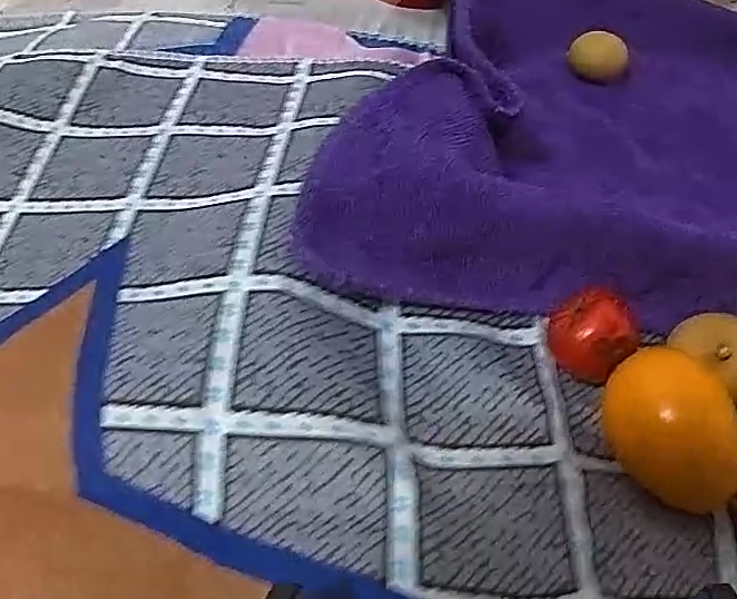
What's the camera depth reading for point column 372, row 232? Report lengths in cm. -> 17.4 centimetres
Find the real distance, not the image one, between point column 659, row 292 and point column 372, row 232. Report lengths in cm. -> 7.8 centimetres
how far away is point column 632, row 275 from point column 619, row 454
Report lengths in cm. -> 5.0 centimetres
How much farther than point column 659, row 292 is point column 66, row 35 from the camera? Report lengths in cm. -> 9.2 centimetres
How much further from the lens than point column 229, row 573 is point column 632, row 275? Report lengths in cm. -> 4.2 centimetres
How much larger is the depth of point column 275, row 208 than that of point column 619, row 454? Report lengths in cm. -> 4.5 centimetres
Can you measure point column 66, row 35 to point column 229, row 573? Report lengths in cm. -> 24.3 centimetres
